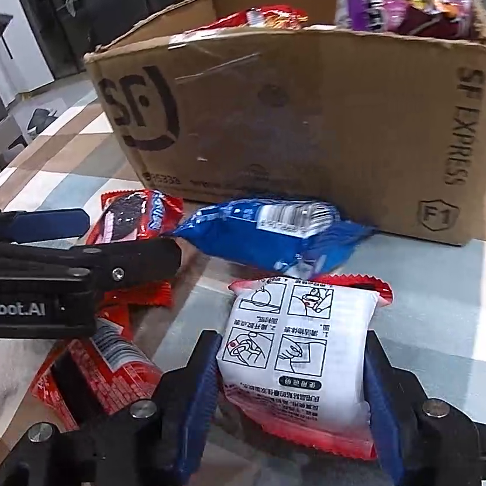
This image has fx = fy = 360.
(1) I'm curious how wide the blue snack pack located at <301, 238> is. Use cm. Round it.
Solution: roughly 3 cm
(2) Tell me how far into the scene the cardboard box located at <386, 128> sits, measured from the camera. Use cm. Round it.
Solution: roughly 14 cm
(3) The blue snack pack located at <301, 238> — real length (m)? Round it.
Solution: roughly 0.08 m
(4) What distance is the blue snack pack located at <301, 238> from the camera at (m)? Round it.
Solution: roughly 0.15 m
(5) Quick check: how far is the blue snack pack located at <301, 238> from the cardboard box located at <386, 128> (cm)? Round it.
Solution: roughly 6 cm
